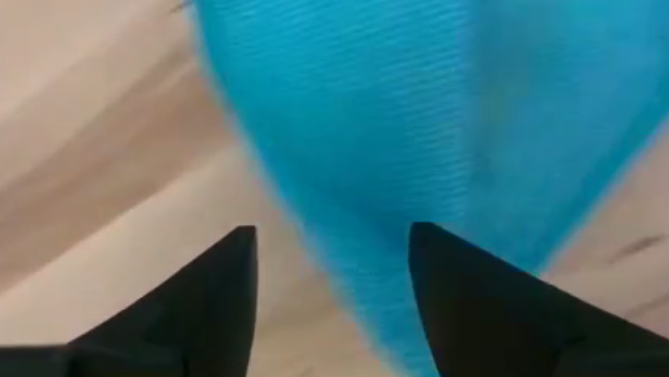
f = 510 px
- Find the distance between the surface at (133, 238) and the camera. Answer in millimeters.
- 146 mm
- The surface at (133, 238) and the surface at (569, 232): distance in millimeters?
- 120 mm
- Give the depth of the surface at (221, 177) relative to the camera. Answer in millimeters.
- 140 mm
